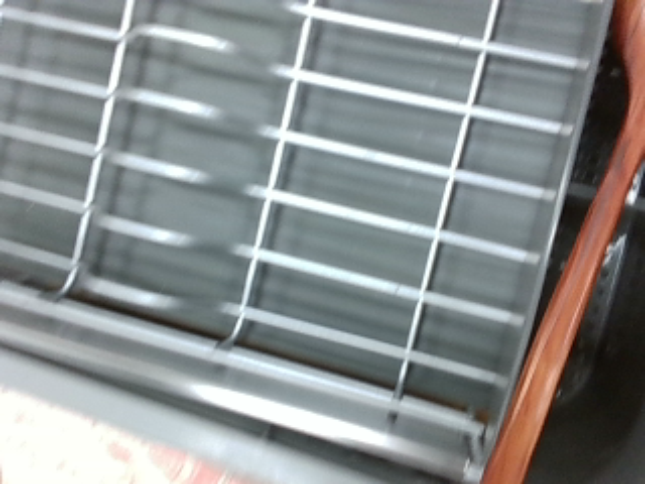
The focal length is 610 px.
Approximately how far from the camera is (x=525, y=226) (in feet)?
0.965

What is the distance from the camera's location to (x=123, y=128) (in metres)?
0.333

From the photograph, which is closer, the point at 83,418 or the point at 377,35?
the point at 83,418

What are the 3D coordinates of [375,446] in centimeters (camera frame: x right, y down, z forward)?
(1.6, 7.5, 22.6)

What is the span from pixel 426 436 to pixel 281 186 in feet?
0.473

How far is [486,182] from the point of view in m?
0.293

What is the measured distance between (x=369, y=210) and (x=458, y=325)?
0.071 m

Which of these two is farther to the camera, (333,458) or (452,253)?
(452,253)

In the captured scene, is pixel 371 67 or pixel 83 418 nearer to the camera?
pixel 83 418

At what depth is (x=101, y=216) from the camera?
0.335m

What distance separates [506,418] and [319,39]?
20.7 cm

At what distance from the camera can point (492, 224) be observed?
297 millimetres

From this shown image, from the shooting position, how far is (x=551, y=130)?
0.947ft

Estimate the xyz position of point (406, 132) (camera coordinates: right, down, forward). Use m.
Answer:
(0.036, -0.054, 0.305)

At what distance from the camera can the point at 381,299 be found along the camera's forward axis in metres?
0.310

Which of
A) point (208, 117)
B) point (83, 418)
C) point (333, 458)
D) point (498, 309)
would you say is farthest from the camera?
point (208, 117)

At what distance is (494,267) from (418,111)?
84 millimetres

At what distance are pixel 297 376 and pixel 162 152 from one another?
144 mm

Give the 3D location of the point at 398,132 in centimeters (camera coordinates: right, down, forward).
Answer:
(3.2, -5.4, 30.6)

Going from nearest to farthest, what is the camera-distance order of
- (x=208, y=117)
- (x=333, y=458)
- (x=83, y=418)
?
(x=333, y=458) < (x=83, y=418) < (x=208, y=117)

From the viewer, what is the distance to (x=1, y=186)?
0.344 m

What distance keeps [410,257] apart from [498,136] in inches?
2.83

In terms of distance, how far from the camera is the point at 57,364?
25.2 centimetres
